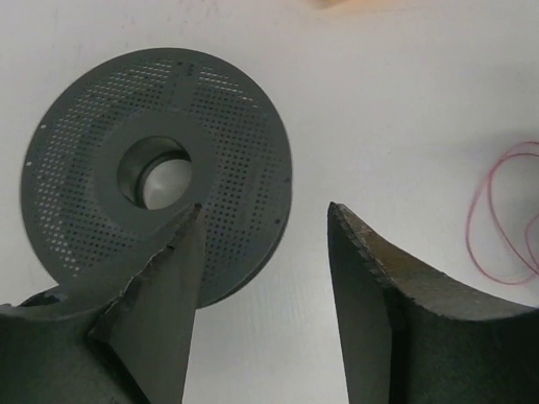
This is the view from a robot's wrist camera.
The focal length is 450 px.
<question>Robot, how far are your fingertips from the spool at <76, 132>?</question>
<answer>24.8 cm</answer>
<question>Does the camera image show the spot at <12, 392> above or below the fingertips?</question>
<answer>below</answer>
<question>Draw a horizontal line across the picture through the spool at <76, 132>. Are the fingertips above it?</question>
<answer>no</answer>
